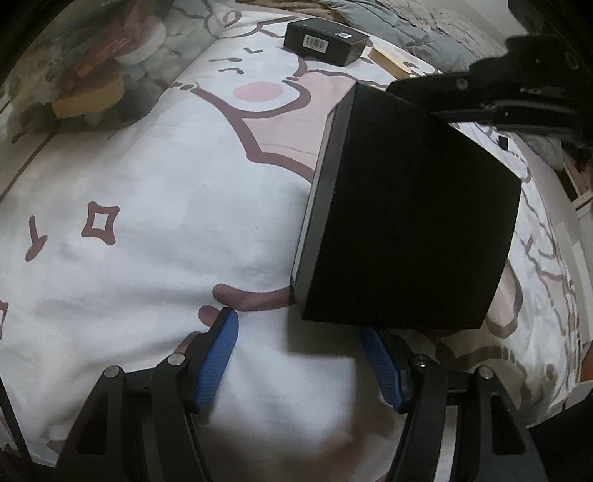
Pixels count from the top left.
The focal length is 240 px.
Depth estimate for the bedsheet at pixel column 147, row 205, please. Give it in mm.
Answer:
Approximately 125 mm.
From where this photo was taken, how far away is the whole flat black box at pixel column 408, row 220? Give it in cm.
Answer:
That's 8.3 cm.
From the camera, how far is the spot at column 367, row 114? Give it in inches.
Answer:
2.8 in.
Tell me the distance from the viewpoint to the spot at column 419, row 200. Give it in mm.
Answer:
The camera is 82 mm from the spot at column 419, row 200.
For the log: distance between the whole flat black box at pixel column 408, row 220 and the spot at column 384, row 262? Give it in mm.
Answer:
Roughly 19 mm.
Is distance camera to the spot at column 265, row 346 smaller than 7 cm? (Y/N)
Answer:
N
